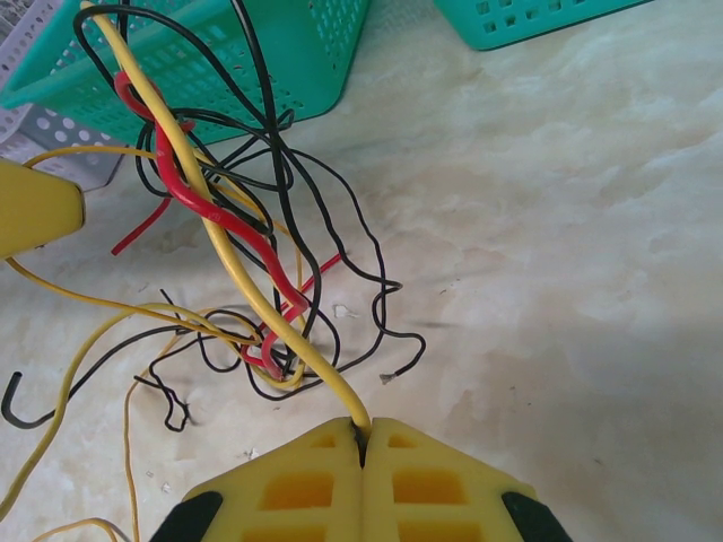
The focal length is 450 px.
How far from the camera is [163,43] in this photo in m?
0.219

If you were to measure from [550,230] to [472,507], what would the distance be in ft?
0.491

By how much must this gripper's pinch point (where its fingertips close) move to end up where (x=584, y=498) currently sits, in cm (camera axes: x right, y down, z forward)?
(7.0, 3.5, 4.6)

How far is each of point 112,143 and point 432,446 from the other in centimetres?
44.4

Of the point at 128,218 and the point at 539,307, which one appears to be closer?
the point at 539,307

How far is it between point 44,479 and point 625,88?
14.96 inches

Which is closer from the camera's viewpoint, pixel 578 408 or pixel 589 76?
pixel 578 408

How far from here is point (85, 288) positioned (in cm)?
34.6

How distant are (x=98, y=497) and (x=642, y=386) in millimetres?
266

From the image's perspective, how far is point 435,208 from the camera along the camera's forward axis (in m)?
0.220

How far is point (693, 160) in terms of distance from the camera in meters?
0.171

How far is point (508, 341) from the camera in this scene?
0.173 m

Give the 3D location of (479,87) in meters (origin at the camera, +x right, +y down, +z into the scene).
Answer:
(0.065, -0.104, 0.244)

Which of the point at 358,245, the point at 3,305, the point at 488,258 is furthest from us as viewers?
the point at 3,305

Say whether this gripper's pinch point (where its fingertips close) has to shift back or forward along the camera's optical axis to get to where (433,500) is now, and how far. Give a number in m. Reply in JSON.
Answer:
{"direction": "back", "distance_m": 0.020}

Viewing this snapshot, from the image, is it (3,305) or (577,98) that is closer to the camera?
(577,98)

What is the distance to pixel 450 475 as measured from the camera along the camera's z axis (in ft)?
0.229

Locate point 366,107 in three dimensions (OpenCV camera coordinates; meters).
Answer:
(0.003, -0.107, 0.282)

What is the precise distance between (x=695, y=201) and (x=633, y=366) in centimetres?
6.8

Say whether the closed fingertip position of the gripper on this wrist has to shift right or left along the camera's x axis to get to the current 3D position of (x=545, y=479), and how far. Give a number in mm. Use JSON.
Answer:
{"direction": "right", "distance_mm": 60}

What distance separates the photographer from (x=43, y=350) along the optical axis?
0.333m

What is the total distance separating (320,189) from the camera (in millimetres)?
267

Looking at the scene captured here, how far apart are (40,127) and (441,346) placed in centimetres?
37.3

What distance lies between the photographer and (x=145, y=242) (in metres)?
0.334

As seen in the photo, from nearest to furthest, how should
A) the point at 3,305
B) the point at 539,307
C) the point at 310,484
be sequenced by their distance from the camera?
the point at 310,484, the point at 539,307, the point at 3,305

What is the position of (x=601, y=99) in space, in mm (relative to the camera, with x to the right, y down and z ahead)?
(111, -81, 203)

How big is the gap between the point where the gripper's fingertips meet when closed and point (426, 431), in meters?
0.087
